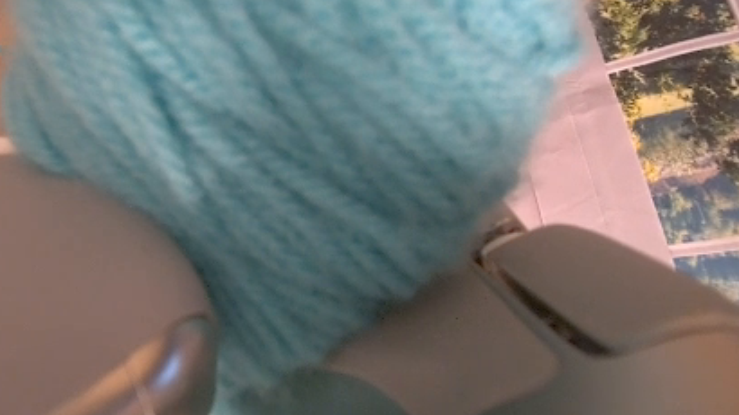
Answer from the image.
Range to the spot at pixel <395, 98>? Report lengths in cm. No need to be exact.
6

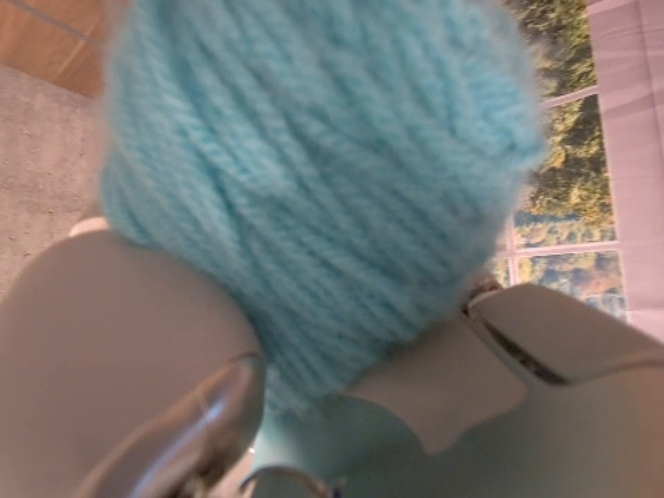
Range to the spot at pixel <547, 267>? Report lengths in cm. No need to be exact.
43

